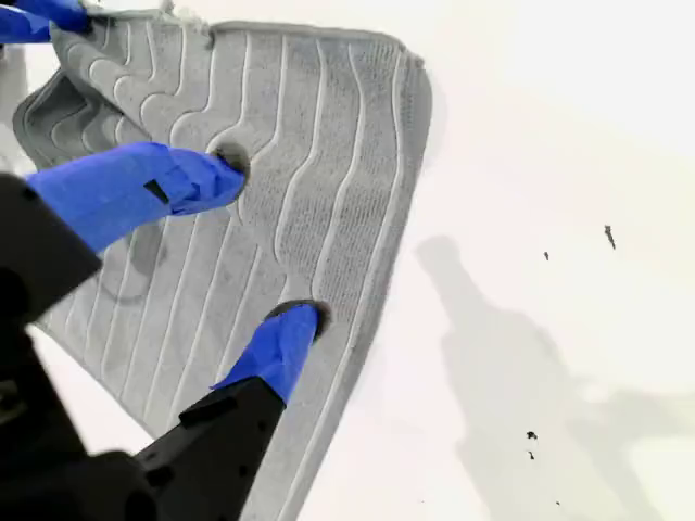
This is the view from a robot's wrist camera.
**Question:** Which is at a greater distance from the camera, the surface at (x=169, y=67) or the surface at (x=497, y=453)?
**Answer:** the surface at (x=169, y=67)

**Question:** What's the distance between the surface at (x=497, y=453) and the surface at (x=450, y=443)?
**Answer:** 2.2 cm

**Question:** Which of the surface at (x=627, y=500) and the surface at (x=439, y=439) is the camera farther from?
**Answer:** the surface at (x=439, y=439)

